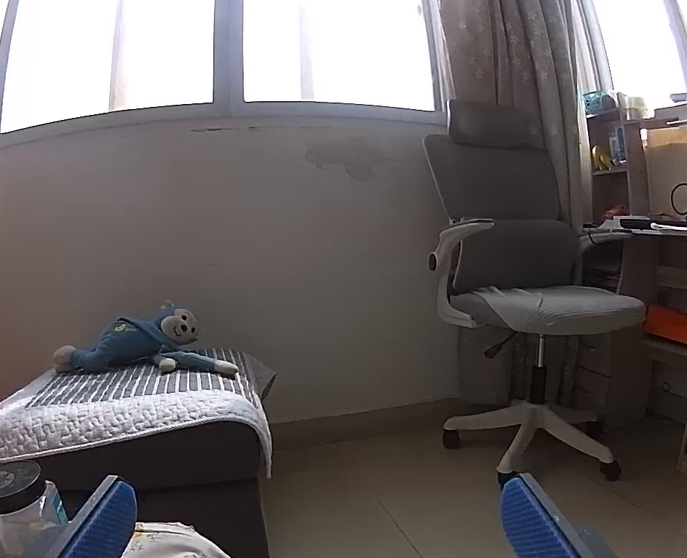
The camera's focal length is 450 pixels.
Of pixel (336,145) and pixel (387,529), the lower depth value goes to pixel (387,529).
In camera coordinates, pixel (76,118) has a depth of 1.13 meters.
From where the picture was taken, pixel (270,123) is about 1.32 meters away.
Pixel (15,541) is at a depth of 0.32 meters.
The Euclidean distance from pixel (270,123) to pixel (383,214) measures 0.46 meters.
Pixel (280,250) is at a depth of 1.34 meters.
The real-world distance between pixel (336,145) and pixel (280,250) is approximately 0.38 meters.
